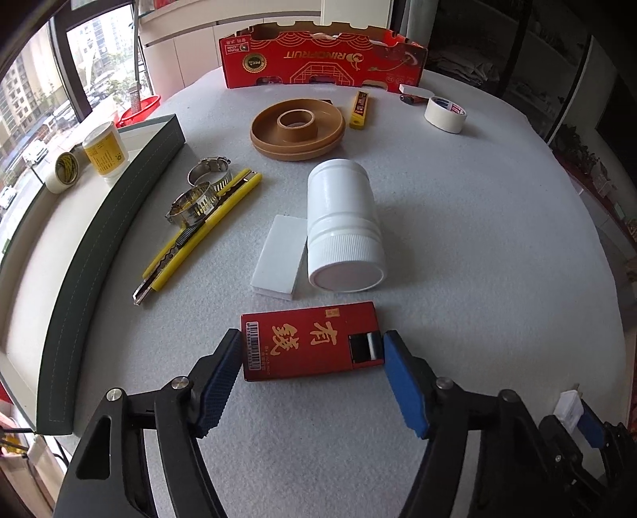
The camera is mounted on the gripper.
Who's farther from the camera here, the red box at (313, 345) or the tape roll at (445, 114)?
The tape roll, by depth.

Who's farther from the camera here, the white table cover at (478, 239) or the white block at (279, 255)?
The white table cover, by depth.

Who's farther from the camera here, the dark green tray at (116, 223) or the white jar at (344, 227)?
The dark green tray, by depth.

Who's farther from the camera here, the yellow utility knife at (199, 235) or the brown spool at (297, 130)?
The brown spool, by depth.

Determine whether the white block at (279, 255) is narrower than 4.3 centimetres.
yes

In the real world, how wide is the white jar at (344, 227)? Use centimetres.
Approximately 3.7 centimetres.

